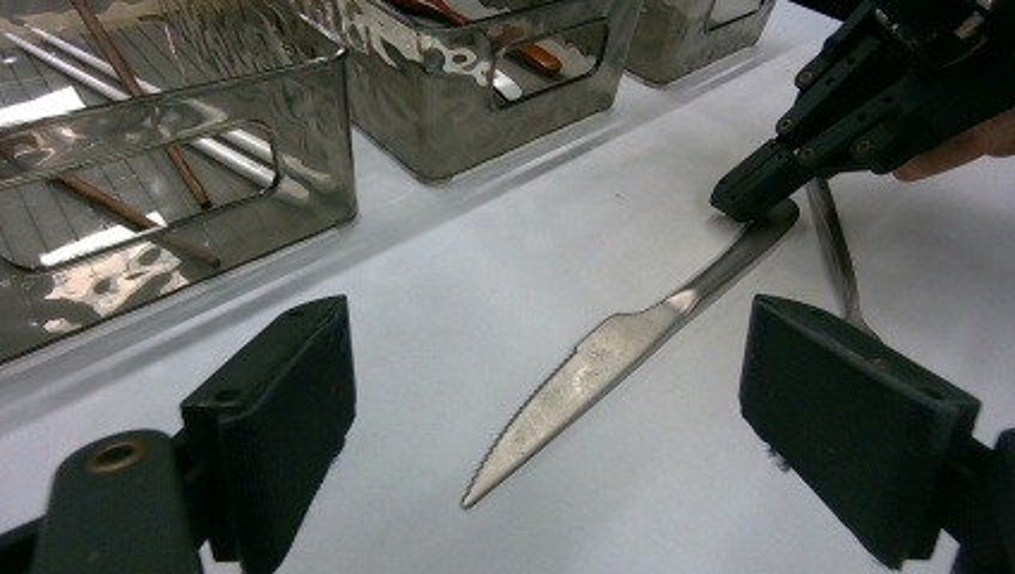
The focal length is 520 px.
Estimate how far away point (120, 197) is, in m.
0.226
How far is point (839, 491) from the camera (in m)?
0.075
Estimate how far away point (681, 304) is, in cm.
22.3
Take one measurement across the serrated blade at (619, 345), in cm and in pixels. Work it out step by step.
Physical span ≈ 2.3 cm
Edge pixels: (601, 324), (638, 368)
Apparent span = √((638 - 601)² + (368 - 324)²) = 57 px
